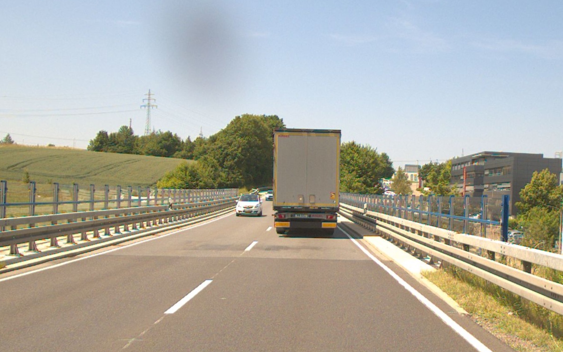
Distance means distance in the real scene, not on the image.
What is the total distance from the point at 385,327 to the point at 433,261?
342 inches

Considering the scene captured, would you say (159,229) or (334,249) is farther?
(159,229)

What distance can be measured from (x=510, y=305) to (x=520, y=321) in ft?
3.02

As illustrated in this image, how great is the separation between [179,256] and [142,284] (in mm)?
5745

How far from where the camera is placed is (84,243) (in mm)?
22170

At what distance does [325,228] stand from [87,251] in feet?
34.0

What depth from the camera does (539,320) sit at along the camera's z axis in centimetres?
916

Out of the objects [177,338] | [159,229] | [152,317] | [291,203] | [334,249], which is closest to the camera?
[177,338]

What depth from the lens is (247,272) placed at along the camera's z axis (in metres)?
15.6

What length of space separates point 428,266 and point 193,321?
8380mm

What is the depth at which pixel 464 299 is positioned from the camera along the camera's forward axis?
11543 millimetres

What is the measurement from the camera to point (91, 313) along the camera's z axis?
10152mm

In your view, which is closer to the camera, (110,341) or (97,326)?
(110,341)

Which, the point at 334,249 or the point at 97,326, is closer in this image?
the point at 97,326

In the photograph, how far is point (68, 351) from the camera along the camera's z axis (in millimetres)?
7701

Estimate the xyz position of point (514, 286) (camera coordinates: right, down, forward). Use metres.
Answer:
(3.05, 1.38, 9.67)

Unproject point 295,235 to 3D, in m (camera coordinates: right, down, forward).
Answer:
(0.58, 2.29, 30.34)

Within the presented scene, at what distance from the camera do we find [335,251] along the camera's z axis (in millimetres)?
22127

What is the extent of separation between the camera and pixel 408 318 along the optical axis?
9788 mm

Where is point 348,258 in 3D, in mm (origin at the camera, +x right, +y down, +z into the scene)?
(1734, 2064, 19592)

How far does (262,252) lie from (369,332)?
42.0 ft

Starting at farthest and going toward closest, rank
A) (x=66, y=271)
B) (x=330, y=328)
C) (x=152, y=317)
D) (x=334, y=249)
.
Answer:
(x=334, y=249) → (x=66, y=271) → (x=152, y=317) → (x=330, y=328)

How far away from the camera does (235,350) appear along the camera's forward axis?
7747 millimetres
